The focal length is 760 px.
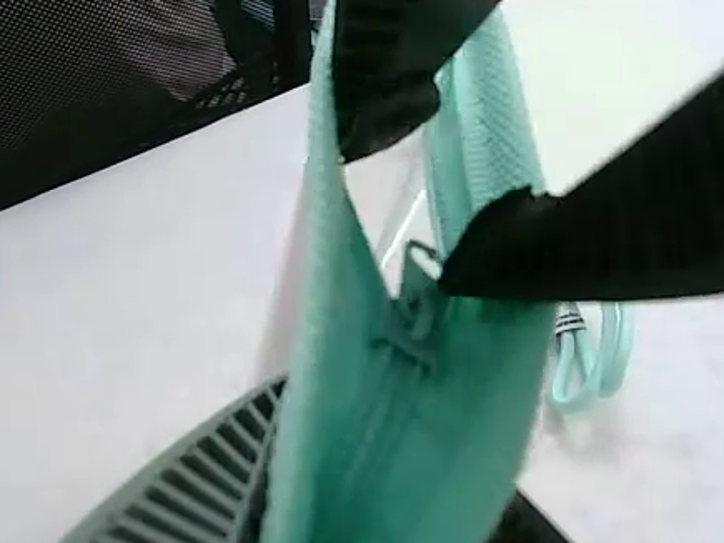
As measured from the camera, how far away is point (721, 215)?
9.5cm

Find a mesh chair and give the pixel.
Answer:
[24,29]

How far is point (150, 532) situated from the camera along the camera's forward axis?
3.43 inches

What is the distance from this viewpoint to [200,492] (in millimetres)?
92

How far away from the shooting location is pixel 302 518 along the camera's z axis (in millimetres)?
98

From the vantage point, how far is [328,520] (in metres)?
0.105

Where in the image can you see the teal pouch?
(363, 460)

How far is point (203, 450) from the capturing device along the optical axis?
0.098 meters
